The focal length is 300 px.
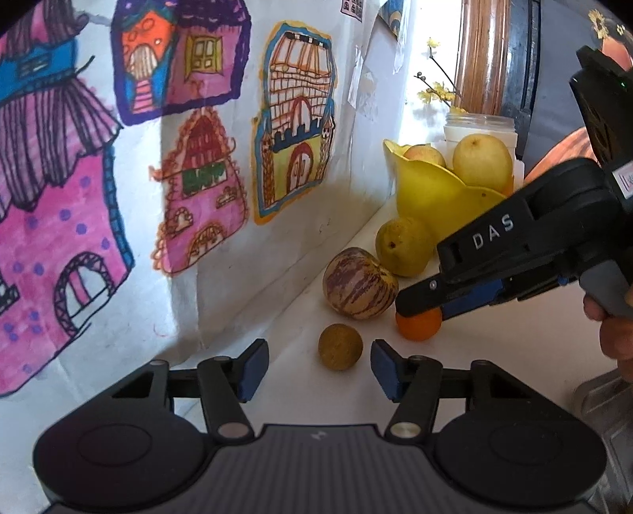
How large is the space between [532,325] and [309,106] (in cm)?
25.8

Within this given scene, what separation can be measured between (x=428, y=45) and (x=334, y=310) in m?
0.384

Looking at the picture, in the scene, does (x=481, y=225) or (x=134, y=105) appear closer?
(x=134, y=105)

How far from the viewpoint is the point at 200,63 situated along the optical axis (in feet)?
0.232

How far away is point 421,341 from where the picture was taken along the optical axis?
0.192m

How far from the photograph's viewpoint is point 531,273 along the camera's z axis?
0.149 metres

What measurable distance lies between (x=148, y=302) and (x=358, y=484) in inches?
3.20

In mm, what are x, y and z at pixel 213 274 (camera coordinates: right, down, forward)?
(-42, 1, 111)

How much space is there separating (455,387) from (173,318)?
0.101m

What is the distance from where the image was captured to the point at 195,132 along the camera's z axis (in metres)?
0.081

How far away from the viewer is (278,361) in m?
0.168

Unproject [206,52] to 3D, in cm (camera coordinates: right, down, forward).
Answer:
(-3.7, -7.2, 7.1)

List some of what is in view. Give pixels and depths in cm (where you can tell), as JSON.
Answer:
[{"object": "big yellow pear", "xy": [483, 163], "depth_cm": 19.6}, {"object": "yellow bowl", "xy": [431, 194], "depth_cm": 25.1}, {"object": "small brown round fruit", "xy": [340, 347], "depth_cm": 16.1}, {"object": "white table", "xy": [495, 356]}, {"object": "little orange fruit", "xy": [419, 325], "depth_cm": 18.0}, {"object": "striped fruit", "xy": [359, 284], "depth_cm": 18.5}]

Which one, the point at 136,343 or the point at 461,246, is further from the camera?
the point at 461,246

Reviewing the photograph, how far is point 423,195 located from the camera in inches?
10.34

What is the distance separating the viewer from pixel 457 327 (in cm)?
20.9

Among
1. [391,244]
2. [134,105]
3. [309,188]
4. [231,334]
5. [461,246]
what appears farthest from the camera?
[391,244]

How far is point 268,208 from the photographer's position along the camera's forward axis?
136 mm
